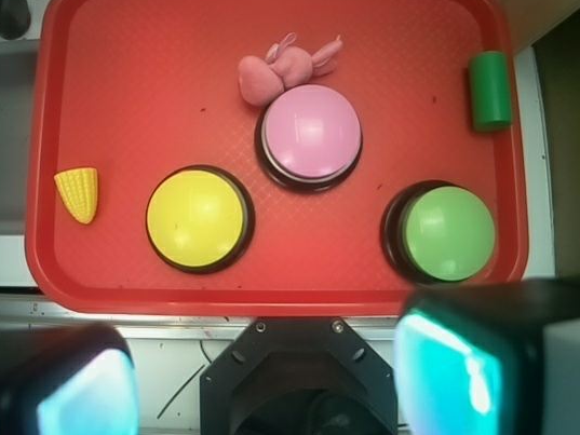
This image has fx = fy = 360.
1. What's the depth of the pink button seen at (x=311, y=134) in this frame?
Roughly 26.1cm
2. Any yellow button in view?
Yes
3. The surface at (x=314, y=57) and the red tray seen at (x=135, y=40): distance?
Roughly 15.5cm
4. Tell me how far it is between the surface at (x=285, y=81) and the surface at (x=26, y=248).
Roughly 24.1cm
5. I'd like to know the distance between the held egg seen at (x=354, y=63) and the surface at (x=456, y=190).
Not in the image
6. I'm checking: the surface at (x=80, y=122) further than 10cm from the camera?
Yes
